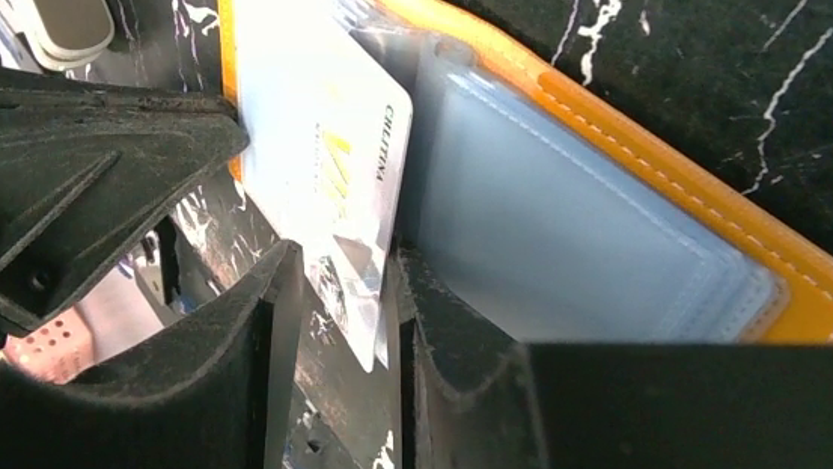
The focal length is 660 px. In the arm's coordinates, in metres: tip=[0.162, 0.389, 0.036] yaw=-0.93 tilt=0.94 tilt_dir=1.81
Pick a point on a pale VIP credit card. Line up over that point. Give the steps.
Pale VIP credit card: pixel (338, 162)
Going straight down, the gripper lands at: (358, 244)
Gap right in the image ≈ -0.007 m
Gap up in the image ≈ 0.018 m
Image right, in the arm's axes = (cos(yaw), sin(yaw)) = (cos(-0.93), sin(-0.93)) = (0.598, -0.802)
Image up, in the arm's axes = (-sin(yaw), cos(yaw)) = (0.802, 0.598)
Move = gap right × image right + gap up × image up = -0.007 × (0.598, -0.802) + 0.018 × (0.802, 0.598) = (0.010, 0.016) m
New position = tip + move = (0.162, 0.389) + (0.010, 0.016) = (0.172, 0.405) m
Distance to move = √(0.010² + 0.016²) = 0.019 m
Already lined up (within 0.02 m)? 0.019 < 0.02, so yes
